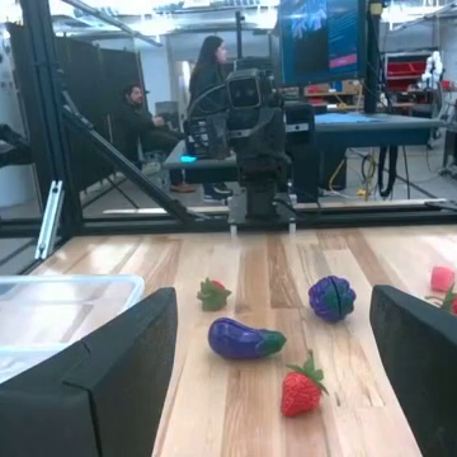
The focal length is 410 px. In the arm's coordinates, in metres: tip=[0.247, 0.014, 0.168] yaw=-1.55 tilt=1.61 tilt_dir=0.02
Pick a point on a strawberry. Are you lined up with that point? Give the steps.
Strawberry: pixel (304, 387)
Where the gripper would land if lowered straight down: below the picture
Offset right in the picture ≈ 0.042 m
Offset up in the picture ≈ 0.168 m
Picture right, in the arm's axes = (cos(yaw), sin(yaw)) = (cos(-1.55), sin(-1.55)) = (0.021, -1.000)
Picture up, in the arm's axes = (-sin(yaw), cos(yaw)) = (1.000, 0.021)
Move = offset right × picture right + offset up × picture up = 0.042 × (0.021, -1.000) + 0.168 × (1.000, 0.021) = (0.169, -0.038) m
Target = tip + move = (0.247, 0.014) + (0.169, -0.038) = (0.416, -0.024) m
Distance to move = √(0.169² + (-0.038)²) = 0.173 m
Lined up (within 0.02 m)? 0.173 ≥ 0.02, so no
